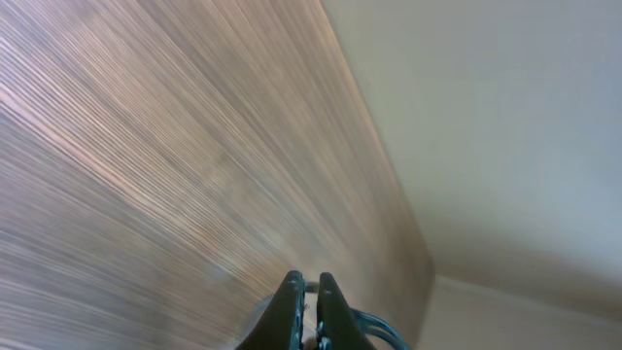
Do you think the spot at pixel <551, 268> or the spot at pixel <87, 113> is closer to the camera? Answer: the spot at pixel <87, 113>
Is the spot at pixel <228, 227> or is the spot at pixel <111, 287> the farther one from the camera? Answer: the spot at pixel <228, 227>
please estimate depth for the spot at pixel <249, 71>
Roughly is fine. Answer: 37cm
